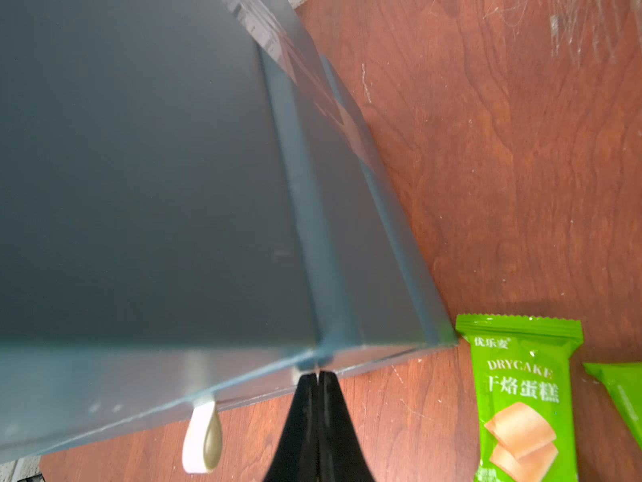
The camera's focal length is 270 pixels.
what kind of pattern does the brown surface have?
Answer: dark wood grain
If I'm looking through this camera, how far away is the green cookie packet near (518,396)? Use cm. Leave out the unit.
Answer: 12.8
Depth reading at the spot at (524,428)? Use cm. Leave out the unit.
Answer: 12.4
More than 10 centimetres between the camera and the spot at (449,233)? (yes/no)
Answer: yes
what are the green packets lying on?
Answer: a brown wooden surface
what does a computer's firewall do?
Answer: filters network traffic
Estimate the camera's range to the spot at (492,127). Use cm. Leave out the unit.
Answer: 18.4
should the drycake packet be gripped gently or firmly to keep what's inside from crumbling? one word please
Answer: gently
